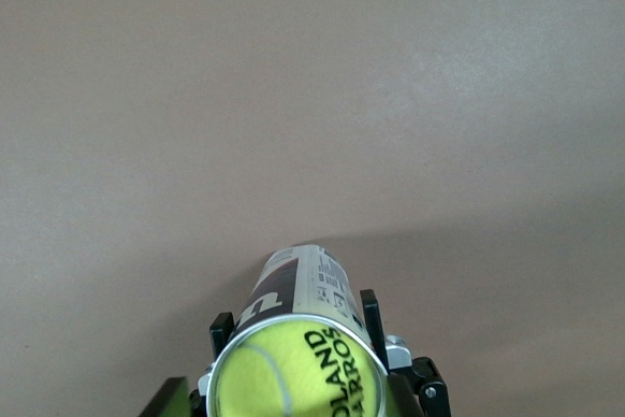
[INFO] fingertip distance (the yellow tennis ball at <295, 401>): 0.6 cm
